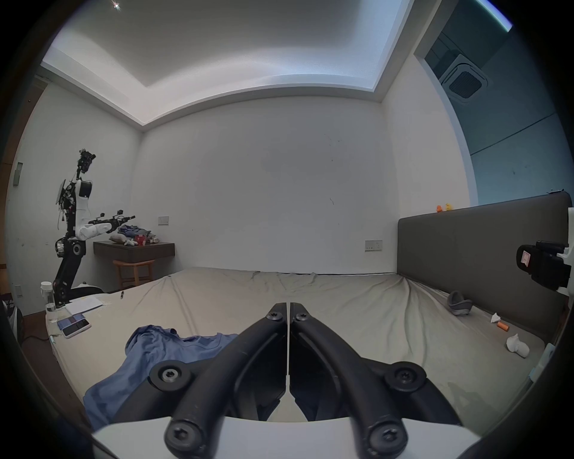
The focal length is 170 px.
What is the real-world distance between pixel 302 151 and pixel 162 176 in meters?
1.648

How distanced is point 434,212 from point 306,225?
1.038 m

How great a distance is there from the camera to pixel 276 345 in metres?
0.075

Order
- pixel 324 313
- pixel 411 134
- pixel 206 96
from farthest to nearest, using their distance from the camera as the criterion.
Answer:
pixel 206 96 → pixel 411 134 → pixel 324 313

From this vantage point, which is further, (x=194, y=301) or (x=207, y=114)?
(x=207, y=114)

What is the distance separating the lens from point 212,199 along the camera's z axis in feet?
5.077

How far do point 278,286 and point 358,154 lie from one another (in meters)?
1.361

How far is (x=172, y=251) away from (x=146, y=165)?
49.85 inches

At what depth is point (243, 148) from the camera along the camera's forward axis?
1.530 m

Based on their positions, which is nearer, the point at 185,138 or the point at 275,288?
the point at 275,288

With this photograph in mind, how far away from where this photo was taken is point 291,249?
1475 millimetres

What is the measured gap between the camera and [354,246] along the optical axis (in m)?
1.426

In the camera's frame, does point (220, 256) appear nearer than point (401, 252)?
No

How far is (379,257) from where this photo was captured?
4.591ft

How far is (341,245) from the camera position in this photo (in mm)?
1437

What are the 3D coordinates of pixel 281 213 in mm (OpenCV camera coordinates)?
(-55, -145, 1488)

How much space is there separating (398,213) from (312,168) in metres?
0.912

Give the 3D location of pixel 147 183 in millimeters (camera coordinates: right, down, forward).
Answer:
(-1795, -599, 1643)

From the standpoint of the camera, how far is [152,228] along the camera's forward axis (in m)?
1.622

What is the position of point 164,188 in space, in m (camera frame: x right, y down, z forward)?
(-1.423, -0.484, 1.610)

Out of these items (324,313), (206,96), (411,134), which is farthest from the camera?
(206,96)

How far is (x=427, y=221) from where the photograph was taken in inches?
36.36

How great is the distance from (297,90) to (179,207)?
1780mm
